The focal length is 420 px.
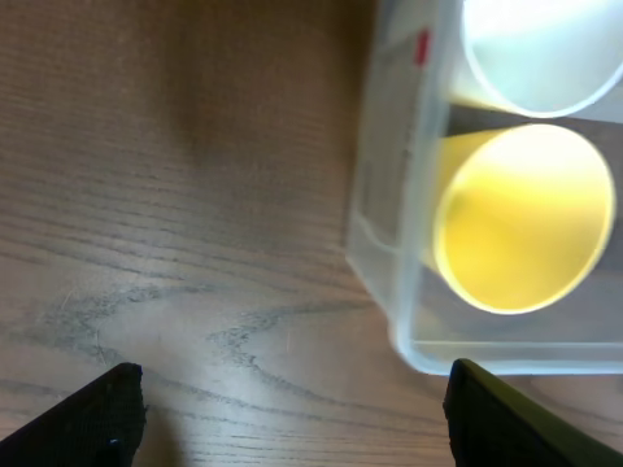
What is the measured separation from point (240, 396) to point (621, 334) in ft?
0.919

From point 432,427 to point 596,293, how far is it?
149 mm

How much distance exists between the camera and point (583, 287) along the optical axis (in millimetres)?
300

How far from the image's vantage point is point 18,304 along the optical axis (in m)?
0.211

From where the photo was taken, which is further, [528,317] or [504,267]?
[528,317]

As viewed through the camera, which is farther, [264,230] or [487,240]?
[264,230]

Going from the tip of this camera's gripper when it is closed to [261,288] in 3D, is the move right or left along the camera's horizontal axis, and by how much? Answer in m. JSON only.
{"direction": "left", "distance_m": 0.022}

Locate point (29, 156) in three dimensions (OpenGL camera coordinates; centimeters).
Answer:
(-13.7, 3.8, -19.6)

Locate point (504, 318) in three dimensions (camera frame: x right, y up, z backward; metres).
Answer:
(0.129, -0.057, -0.291)

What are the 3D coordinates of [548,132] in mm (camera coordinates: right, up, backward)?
(90, 38, -166)

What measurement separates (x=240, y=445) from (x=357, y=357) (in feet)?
0.307

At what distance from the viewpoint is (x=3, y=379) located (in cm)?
21.8

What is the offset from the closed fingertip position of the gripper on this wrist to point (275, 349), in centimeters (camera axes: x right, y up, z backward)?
(-1.5, -3.7, -16.0)

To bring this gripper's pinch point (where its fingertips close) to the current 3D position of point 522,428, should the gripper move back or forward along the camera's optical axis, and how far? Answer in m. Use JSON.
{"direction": "back", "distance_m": 0.027}

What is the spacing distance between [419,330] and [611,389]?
0.590 ft

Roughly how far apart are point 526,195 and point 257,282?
14.3cm

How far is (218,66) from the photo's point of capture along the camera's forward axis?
0.682 feet

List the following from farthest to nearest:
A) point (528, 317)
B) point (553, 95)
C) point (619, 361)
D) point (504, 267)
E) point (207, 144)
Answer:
point (619, 361), point (528, 317), point (207, 144), point (504, 267), point (553, 95)

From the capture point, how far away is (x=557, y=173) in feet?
0.588

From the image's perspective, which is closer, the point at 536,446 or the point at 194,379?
the point at 536,446

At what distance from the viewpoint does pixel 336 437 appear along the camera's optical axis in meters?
0.283

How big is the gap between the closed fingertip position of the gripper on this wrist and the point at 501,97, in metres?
0.130

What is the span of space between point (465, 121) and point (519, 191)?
64 mm

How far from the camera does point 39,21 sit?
0.184m

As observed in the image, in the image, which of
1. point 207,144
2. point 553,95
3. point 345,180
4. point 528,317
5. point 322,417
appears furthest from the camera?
point 528,317

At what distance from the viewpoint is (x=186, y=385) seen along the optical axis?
0.808 ft

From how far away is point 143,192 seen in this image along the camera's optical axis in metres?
0.214
